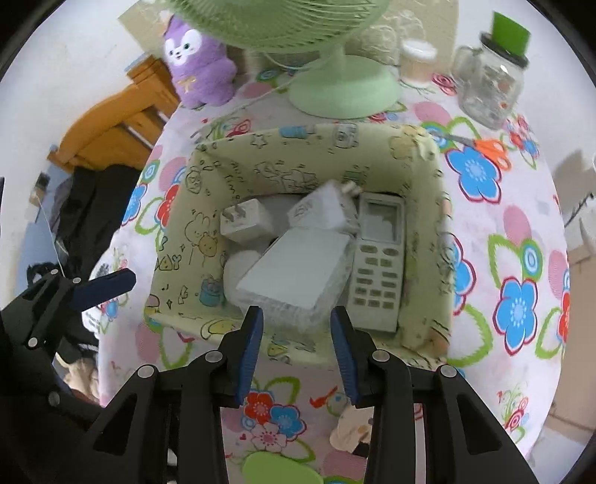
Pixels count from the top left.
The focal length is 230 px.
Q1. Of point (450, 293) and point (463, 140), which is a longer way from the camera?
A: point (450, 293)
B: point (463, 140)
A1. B

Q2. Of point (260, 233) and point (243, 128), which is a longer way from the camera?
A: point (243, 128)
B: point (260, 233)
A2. A

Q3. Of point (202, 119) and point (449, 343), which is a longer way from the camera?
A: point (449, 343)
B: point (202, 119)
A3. B

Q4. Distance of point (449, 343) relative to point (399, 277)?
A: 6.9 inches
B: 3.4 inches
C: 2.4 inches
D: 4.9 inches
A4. B

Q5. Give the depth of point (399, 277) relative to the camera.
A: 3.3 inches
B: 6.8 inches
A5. B

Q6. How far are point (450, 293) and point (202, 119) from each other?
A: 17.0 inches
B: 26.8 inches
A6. A

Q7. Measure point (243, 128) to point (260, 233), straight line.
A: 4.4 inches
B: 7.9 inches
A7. B

